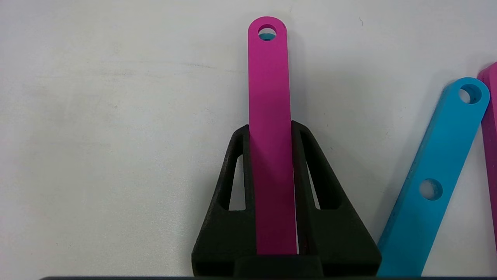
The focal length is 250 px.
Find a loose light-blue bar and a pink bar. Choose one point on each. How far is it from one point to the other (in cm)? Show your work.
Loose light-blue bar: pixel (435, 175), depth: about 11.4 cm
Pink bar: pixel (268, 116), depth: about 12.1 cm
Offset in the image plane: about 8.1 cm
Depth offset = 12.1 - 11.4 = 0.7 cm
Distance = sqrt(offset in the image plane^2 + depth offset^2) = sqrt(8.1^2 + 0.7^2) = 8.1 cm
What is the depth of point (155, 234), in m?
0.126
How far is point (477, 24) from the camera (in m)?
0.134
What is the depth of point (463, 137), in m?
0.117
